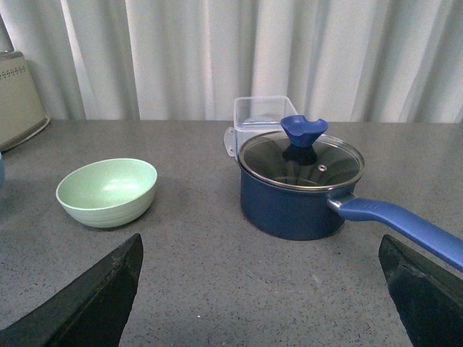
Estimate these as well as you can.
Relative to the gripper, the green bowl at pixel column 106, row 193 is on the left.
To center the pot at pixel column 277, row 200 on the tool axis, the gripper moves 4.7 centimetres to the right and 13.3 centimetres down.
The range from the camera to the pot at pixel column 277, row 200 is 35.5 centimetres.
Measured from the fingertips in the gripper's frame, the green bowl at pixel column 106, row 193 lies 20.9 centimetres to the left, 18.3 centimetres down and 30.7 centimetres forward.
